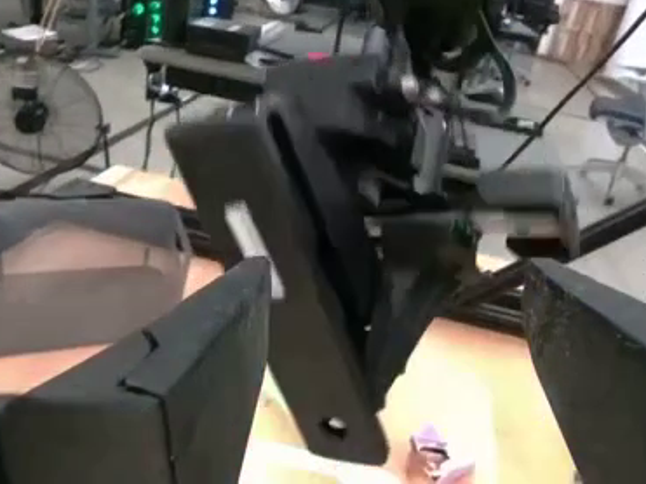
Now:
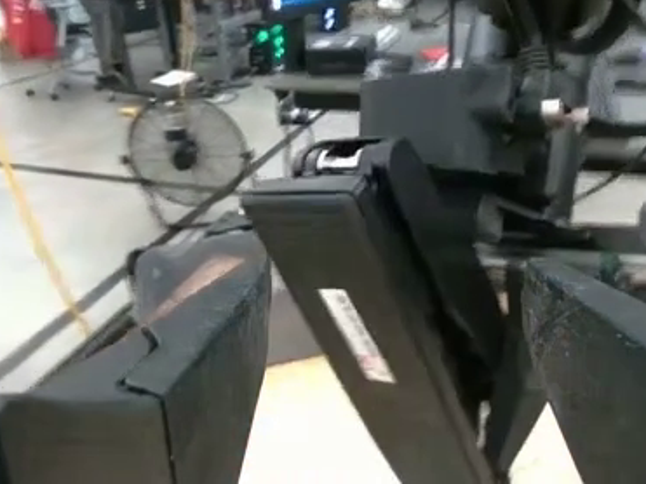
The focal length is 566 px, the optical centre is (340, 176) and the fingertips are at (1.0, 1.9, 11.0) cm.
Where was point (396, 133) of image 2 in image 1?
[287, 93]
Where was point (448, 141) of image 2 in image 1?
[332, 106]
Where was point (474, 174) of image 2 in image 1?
[353, 137]
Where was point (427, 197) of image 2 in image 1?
[313, 154]
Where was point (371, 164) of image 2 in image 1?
[270, 111]
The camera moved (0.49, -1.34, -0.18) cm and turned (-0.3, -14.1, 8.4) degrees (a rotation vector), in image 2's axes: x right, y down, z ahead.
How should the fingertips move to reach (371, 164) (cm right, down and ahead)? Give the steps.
Match in image 1: (270, 111)
Lens distortion: small
With the camera's turn undone = (270, 111) rotated by (0.3, 14.1, -8.4) degrees = (400, 109)
Parallax in y = 109 - 164 = -55 px
Pixels from centre = 109 - 176 = -67 px
Depth = (focal length * move down - pixels from centre * move ahead) / parallax = (566 * (-1.34) - (-67) * (-0.18)) / (-55) = (-758.44 - 12.06) / (-55) = -770.5 / (-55) = 14.0 cm
Right of the camera = (x - centre x) * depth / focal length = (371 - 340) * 14.0 / 566 = 0.8 cm
Down from the camera = (y - centre y) * depth / focal length = (164 - 176) * 14.0 / 566 = -0.3 cm
Offset = (right, down, depth) - fingertips = (0.8, -0.3, 14.0) - (1.0, 1.9, 11.0) = (-0.2, -2.2, 3.0) cm
If I closed now, would that point be between the fingertips? no
